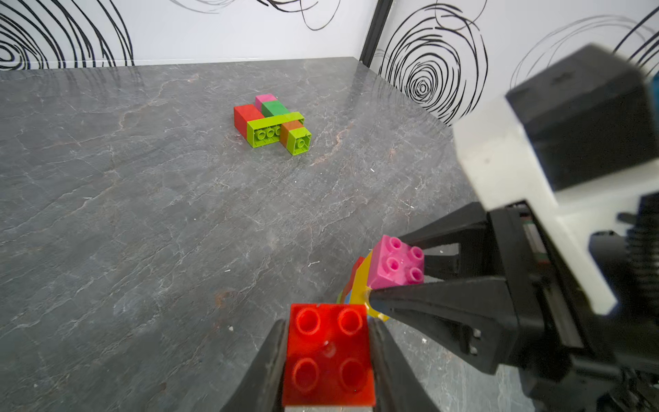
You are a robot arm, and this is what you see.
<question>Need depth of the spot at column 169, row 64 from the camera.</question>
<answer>43.4 cm</answer>
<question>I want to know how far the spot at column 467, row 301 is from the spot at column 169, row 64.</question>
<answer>56.9 cm</answer>
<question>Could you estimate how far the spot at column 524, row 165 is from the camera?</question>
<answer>7.5 cm</answer>
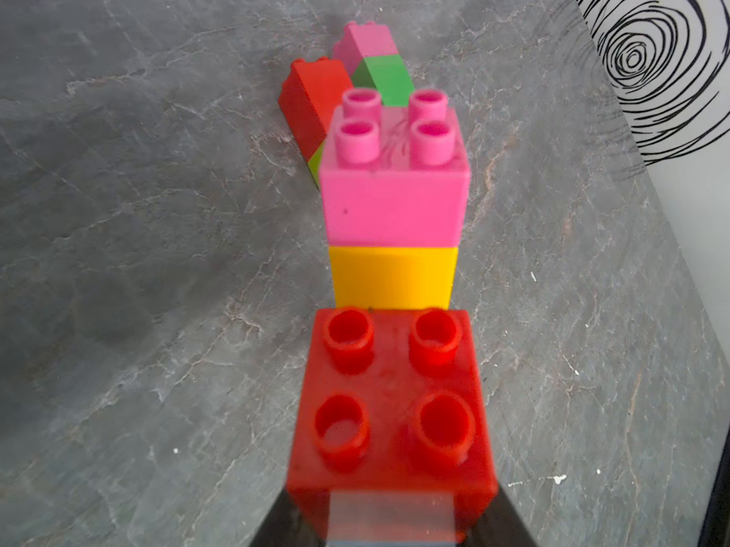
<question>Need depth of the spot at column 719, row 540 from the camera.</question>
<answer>37.2 cm</answer>
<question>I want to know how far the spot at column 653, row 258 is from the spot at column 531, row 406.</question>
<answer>31.0 cm</answer>
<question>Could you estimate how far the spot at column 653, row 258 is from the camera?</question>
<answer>43.5 cm</answer>
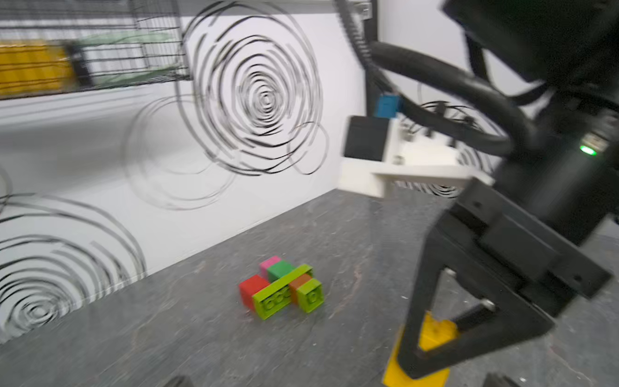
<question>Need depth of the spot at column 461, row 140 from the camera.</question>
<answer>16.0 cm</answer>
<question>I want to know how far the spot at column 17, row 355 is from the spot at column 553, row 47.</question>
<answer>62.2 cm</answer>
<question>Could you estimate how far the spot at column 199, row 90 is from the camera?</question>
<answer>59.0 cm</answer>
